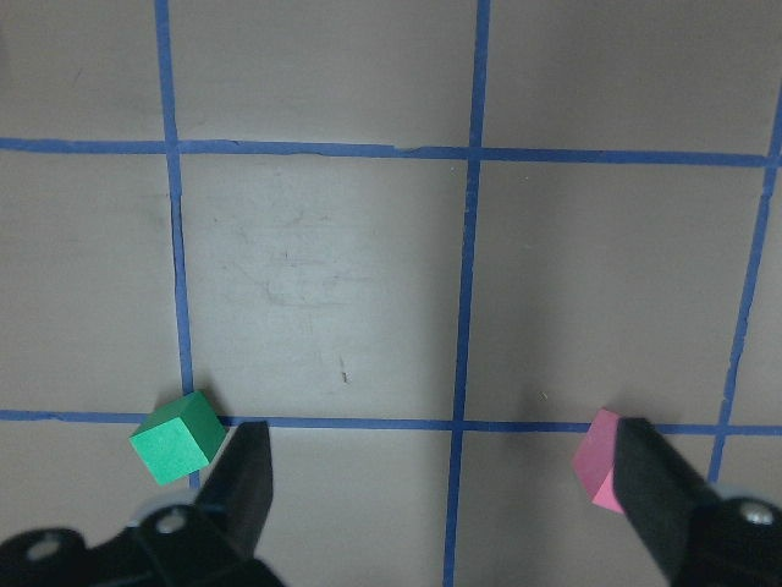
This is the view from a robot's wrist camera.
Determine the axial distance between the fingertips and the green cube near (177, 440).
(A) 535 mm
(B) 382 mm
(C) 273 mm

C

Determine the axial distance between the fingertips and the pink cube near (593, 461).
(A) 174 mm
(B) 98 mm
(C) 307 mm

C

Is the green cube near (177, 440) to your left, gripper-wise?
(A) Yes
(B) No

A

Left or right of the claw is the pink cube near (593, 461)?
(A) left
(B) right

B

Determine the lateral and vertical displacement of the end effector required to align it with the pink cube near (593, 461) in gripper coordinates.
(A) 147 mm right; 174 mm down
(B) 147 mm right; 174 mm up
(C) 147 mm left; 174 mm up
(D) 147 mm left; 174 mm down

A

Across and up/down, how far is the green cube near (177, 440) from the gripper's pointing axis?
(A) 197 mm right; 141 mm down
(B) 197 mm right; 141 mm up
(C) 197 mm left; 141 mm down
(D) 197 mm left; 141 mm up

C

